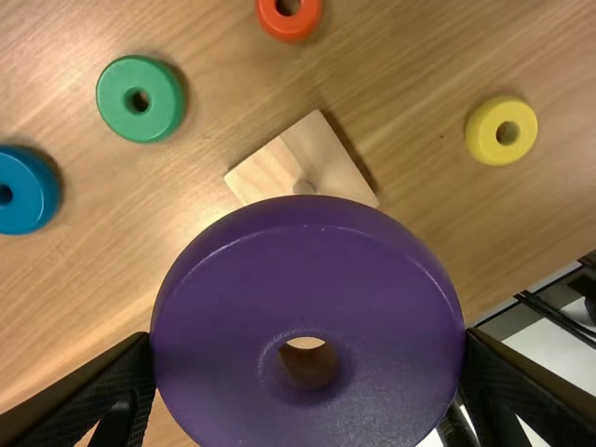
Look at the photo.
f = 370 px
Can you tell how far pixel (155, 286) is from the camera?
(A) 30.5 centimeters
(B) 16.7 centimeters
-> A
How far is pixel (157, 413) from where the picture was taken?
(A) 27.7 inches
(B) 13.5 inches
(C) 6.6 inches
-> B
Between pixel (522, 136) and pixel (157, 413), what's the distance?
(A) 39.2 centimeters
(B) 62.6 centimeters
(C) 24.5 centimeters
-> A
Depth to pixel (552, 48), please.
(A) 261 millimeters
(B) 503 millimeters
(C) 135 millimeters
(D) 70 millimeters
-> A
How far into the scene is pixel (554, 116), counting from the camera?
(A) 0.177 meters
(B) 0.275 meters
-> B
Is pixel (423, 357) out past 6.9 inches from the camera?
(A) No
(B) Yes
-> A
